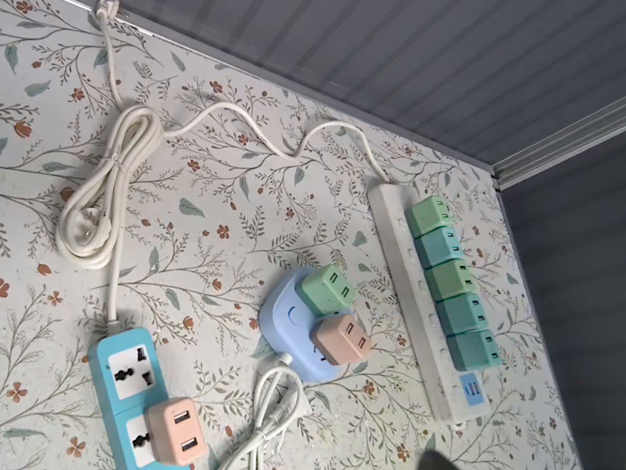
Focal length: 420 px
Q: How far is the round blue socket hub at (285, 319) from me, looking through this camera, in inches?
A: 17.6 inches
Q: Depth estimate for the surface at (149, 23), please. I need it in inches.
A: 20.5 inches
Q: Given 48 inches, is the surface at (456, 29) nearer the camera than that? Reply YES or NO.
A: YES
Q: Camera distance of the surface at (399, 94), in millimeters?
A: 760 millimeters
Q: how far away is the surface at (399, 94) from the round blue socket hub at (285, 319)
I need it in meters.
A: 0.463 meters
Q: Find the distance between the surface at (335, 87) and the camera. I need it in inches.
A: 28.4 inches
